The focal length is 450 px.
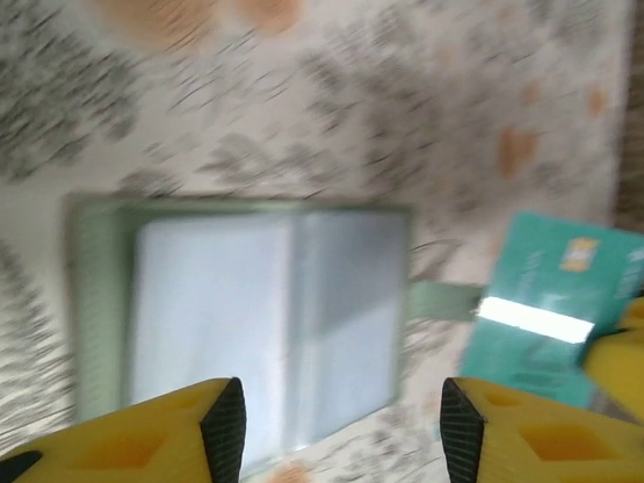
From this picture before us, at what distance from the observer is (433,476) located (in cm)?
29.4

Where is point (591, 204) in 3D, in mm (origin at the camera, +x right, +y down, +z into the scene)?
(303, -41, 496)

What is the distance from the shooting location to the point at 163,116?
0.134 m

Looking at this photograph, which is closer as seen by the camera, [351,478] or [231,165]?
[231,165]

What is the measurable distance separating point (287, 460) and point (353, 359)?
51 millimetres

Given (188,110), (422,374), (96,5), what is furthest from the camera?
(422,374)

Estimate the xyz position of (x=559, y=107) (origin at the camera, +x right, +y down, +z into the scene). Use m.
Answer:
(0.207, -0.117, 0.383)

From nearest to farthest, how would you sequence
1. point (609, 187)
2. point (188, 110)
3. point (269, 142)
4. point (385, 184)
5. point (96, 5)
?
point (96, 5), point (188, 110), point (269, 142), point (385, 184), point (609, 187)

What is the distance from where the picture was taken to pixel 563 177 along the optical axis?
412 millimetres

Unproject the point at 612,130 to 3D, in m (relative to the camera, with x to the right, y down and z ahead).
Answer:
(0.348, -0.133, 0.526)

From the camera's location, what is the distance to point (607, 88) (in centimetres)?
49.0

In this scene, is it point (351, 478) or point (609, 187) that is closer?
point (351, 478)

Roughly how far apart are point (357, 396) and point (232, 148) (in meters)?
0.131

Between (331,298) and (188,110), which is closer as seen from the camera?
(188,110)

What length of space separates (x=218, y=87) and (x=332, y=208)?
0.225 ft

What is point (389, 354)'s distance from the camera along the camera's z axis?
232 mm

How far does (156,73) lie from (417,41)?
141mm

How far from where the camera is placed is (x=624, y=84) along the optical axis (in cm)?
56.5

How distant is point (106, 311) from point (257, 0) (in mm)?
111

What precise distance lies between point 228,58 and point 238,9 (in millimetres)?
17

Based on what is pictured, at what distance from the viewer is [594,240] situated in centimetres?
14.3

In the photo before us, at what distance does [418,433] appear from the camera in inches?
10.71

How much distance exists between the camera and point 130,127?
0.128 meters
